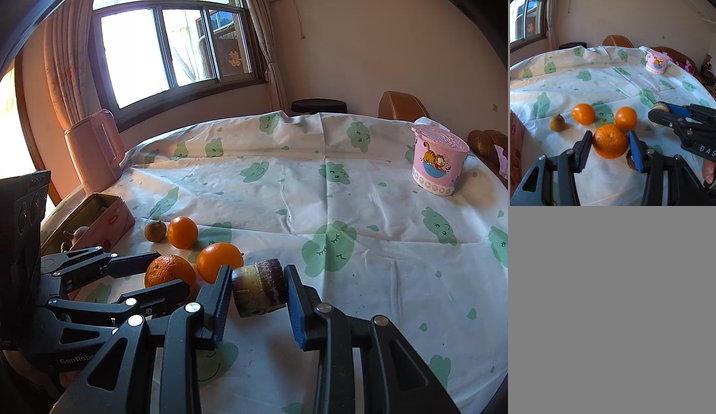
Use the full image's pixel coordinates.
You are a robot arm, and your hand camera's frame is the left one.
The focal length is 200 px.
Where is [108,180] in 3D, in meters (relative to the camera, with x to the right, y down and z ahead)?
(-0.412, -0.109, 0.422)

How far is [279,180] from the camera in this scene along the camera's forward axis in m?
0.27

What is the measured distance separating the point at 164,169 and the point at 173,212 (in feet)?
0.61

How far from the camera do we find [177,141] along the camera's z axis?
0.41 m

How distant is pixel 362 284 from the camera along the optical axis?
0.445 feet

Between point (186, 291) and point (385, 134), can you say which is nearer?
point (186, 291)

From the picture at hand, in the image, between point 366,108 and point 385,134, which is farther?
point 366,108

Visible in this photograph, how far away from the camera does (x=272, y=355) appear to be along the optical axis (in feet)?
0.36

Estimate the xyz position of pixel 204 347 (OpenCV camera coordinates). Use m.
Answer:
(-0.021, 0.053, 0.066)

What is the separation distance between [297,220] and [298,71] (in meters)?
2.52

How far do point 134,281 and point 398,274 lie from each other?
26.1cm

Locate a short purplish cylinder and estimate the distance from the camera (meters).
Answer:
(259, 287), 0.102 meters

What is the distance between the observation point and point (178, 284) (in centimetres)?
12.6

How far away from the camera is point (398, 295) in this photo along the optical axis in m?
0.12

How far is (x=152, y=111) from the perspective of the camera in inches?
42.27

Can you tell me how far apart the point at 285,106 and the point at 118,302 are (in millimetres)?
2477

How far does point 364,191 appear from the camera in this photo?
22.4 cm

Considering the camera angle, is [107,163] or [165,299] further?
[107,163]
